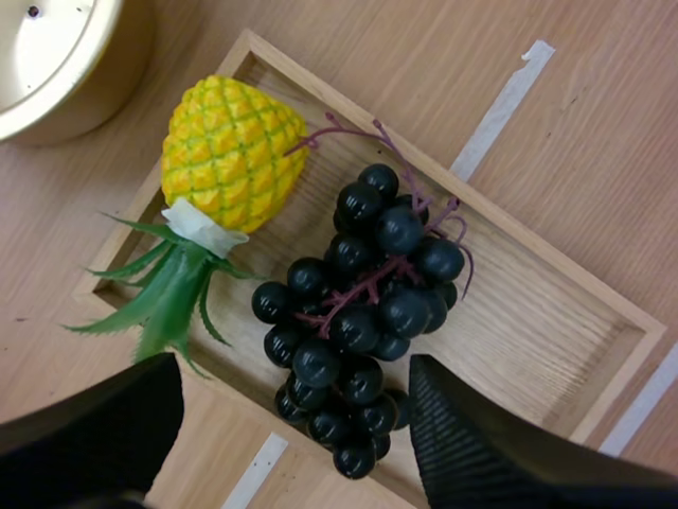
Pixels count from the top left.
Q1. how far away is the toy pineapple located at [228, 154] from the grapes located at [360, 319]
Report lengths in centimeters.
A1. About 8.5 cm

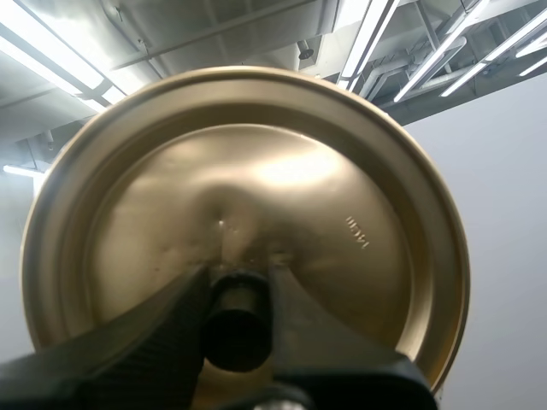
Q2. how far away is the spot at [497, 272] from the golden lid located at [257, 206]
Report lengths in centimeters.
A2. About 49.7 cm

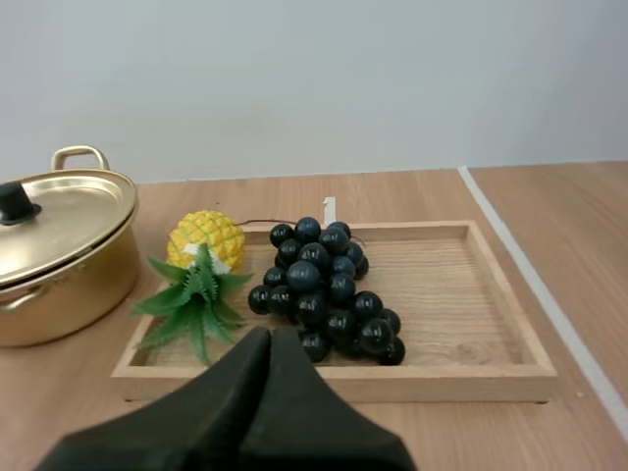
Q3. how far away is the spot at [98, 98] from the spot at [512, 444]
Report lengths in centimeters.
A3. About 50.5 cm

